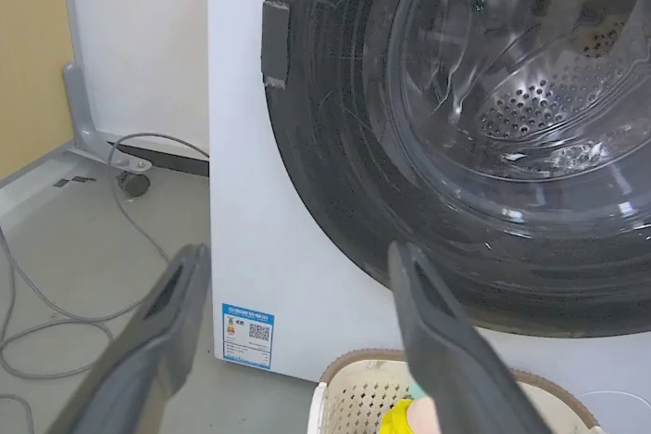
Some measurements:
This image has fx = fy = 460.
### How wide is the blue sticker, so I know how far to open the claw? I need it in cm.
6.9 cm

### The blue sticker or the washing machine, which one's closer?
the washing machine

